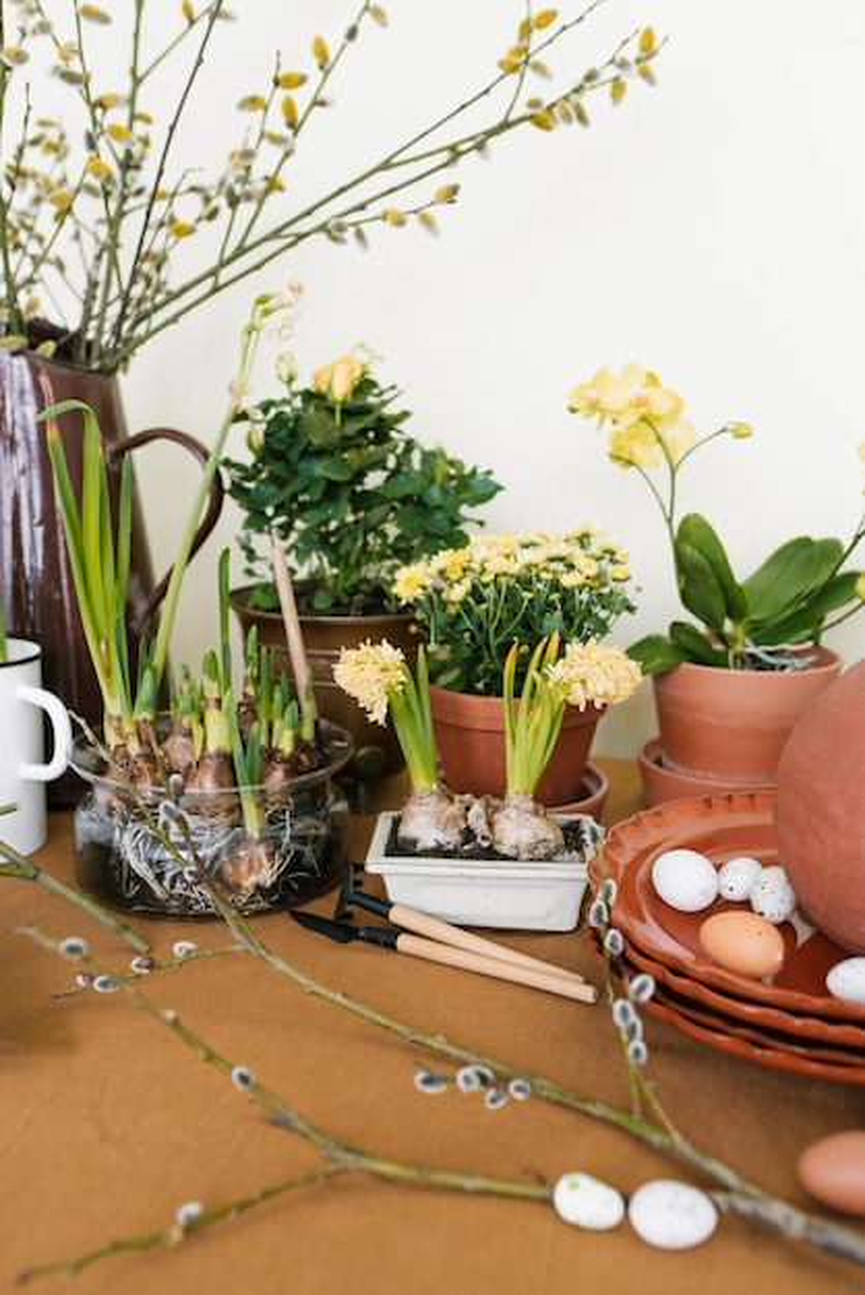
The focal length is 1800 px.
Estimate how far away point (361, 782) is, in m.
1.589
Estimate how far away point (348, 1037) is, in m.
1.187
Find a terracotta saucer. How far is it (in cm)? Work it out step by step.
Pixel: (673, 778)
Edges: (640, 768), (766, 789)
Size in pixels = √((766 − 640)² + (789 − 768)²) = 128 px
Actual size ≈ 11.1 cm
Distance from the camera = focal length × actual size / size in pixels = 1800 × 11.1 / 128 = 156.1 cm
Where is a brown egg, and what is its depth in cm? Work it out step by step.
Pixel: (743, 942)
Edges: (700, 927), (783, 958)
Size in pixels = √((783 − 700)² + (958 − 927)²) = 89 px
Actual size ≈ 5.7 cm
Distance from the camera = focal length × actual size / size in pixels = 1800 × 5.7 / 89 = 115.3 cm
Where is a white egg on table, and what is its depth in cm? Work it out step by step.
Pixel: (671, 1215)
Edges: (628, 1205), (717, 1223)
Size in pixels = √((717 − 628)² + (1223 − 1205)²) = 91 px
Actual size ≈ 5.1 cm
Distance from the camera = focal length × actual size / size in pixels = 1800 × 5.1 / 91 = 100.9 cm
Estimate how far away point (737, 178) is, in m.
1.669
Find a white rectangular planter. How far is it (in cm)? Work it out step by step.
Pixel: (483, 886)
Edges: (367, 869), (582, 898)
Size in pixels = √((582 − 367)² + (898 − 869)²) = 217 px
Actual size ≈ 15.9 cm
Distance from the camera = focal length × actual size / size in pixels = 1800 × 15.9 / 217 = 131.9 cm
